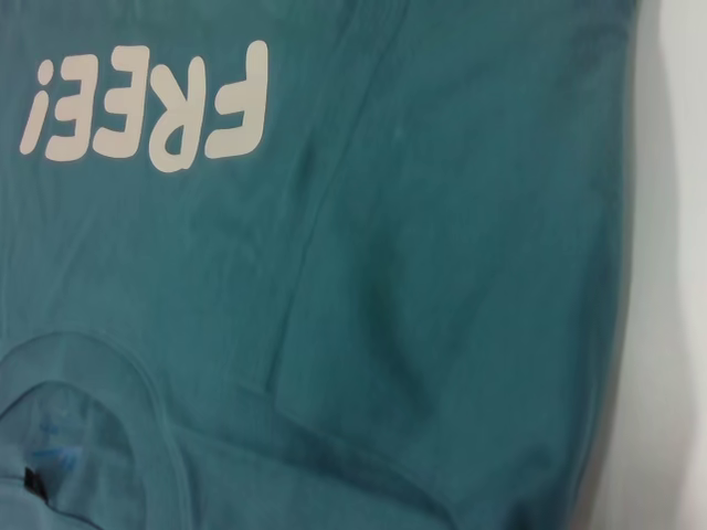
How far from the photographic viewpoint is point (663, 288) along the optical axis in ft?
0.625

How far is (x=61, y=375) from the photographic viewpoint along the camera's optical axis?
1.049 feet

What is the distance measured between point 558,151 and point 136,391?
0.200 m

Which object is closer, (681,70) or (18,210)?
(681,70)

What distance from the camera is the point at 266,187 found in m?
0.268

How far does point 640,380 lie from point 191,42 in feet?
0.768

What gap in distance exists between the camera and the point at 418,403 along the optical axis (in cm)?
21.9

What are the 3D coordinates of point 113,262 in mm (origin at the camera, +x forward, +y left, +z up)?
(312, 114, 2)

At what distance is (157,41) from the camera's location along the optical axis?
31.8 centimetres

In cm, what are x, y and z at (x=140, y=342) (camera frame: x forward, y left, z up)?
(29.4, 9.5, -3.3)

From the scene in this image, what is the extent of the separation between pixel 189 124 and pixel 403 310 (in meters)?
0.139

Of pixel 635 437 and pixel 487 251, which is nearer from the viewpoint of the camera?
pixel 635 437

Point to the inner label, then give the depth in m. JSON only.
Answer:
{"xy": [32, 481], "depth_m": 0.322}

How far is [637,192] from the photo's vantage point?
0.198 metres

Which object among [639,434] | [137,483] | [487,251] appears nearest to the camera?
[639,434]

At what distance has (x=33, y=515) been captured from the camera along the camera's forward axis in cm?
31.8

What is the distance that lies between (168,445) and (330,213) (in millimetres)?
118

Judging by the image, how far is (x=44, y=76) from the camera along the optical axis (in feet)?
1.194
